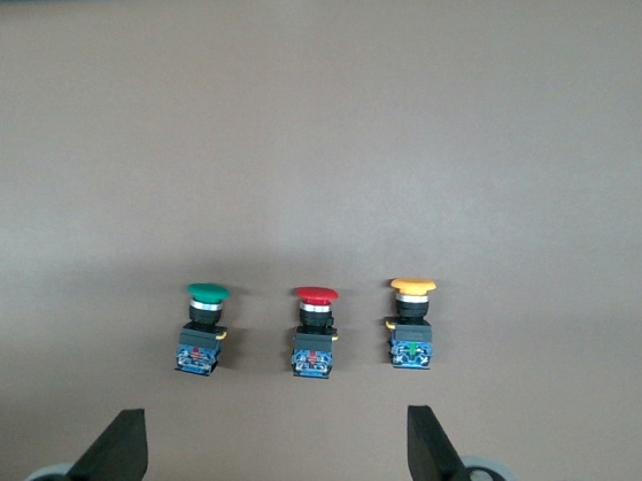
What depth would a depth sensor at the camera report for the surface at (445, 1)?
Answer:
41.5 cm, roughly.
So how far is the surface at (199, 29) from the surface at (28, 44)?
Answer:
Around 16.6 cm.
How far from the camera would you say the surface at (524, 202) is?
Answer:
Approximately 41.5 cm.
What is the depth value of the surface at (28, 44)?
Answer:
It's about 41.6 cm away.
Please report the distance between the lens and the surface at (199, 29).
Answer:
Estimated at 41.6 cm.
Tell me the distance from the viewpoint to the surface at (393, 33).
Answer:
Maybe 41.5 cm.
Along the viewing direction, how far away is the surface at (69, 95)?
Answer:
41.5 cm.
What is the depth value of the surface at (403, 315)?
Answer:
It's 39.1 cm away.
